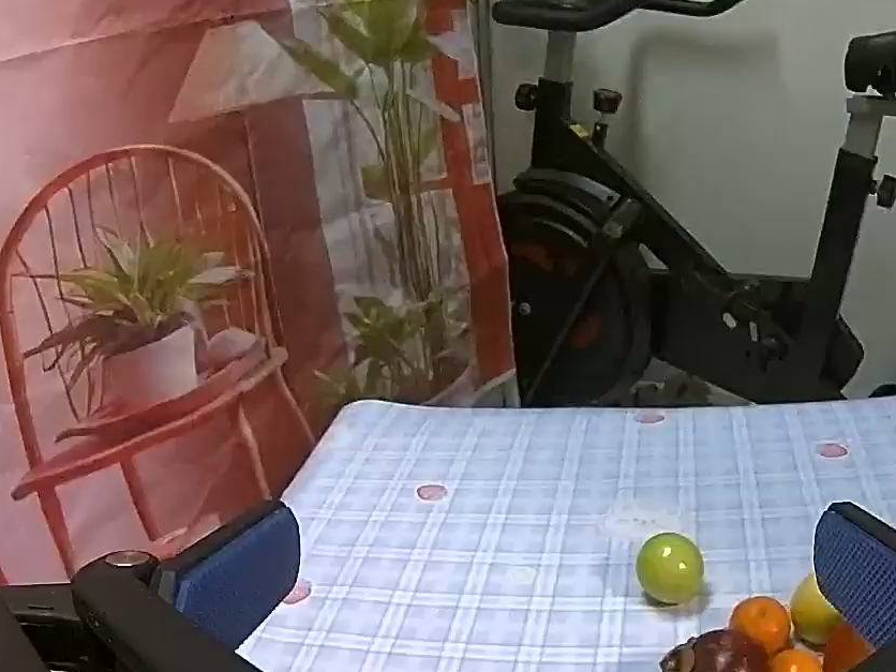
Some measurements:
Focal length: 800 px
Quick check: width of the green fruit at (x=672, y=566)? Reply in plain English. Answer: Probably around 4.2 cm.
Need to know the nearer one: the exercise bike at (x=612, y=289) or the green fruit at (x=672, y=566). Reply in plain English. Answer: Going with the green fruit.
